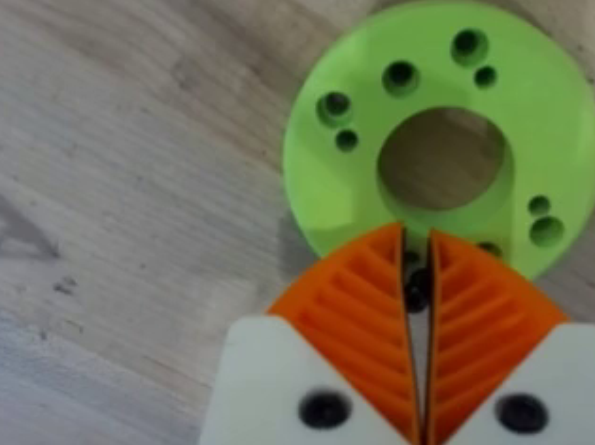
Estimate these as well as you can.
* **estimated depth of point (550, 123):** 0.182 metres.
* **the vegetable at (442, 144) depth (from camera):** 0.204 metres.
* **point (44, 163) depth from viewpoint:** 0.220 metres.
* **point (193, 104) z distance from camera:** 0.208 metres.
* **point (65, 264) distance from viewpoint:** 0.234 metres.
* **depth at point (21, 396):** 0.258 metres.
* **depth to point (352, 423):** 0.133 metres.
